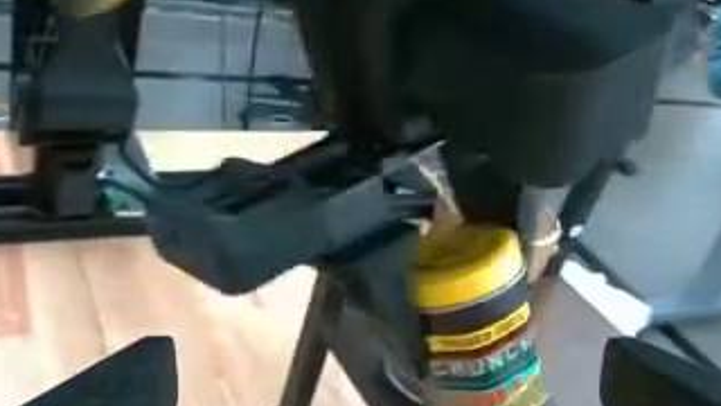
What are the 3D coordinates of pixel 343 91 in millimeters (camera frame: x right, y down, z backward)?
(-5, -32, -214)

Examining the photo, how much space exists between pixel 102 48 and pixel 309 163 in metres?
0.36

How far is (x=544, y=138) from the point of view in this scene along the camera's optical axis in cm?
18.0

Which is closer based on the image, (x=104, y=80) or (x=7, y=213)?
(x=104, y=80)

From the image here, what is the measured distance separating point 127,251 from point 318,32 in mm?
452

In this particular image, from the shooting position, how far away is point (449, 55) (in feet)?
0.64

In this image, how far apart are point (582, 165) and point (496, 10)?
0.04 meters

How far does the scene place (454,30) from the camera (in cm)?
19.2

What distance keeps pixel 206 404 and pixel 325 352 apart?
0.10 metres

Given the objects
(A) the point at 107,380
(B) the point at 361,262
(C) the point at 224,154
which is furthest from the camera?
(C) the point at 224,154

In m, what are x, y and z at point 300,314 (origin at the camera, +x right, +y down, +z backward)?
(-0.050, 0.093, -0.600)

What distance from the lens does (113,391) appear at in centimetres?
8.1

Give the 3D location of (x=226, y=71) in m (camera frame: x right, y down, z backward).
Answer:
(-0.534, -0.518, -2.901)

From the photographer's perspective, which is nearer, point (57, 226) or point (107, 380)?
point (107, 380)

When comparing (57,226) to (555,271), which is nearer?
(555,271)

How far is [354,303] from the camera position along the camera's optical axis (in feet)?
0.76

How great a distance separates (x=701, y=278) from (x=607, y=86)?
2348mm

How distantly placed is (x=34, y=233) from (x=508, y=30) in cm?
51.0

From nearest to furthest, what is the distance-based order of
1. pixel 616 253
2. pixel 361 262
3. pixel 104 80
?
pixel 361 262
pixel 104 80
pixel 616 253

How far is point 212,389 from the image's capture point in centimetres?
50.5

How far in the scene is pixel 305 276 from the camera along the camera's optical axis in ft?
2.13

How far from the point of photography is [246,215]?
19.2 centimetres

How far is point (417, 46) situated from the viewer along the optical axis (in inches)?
8.00
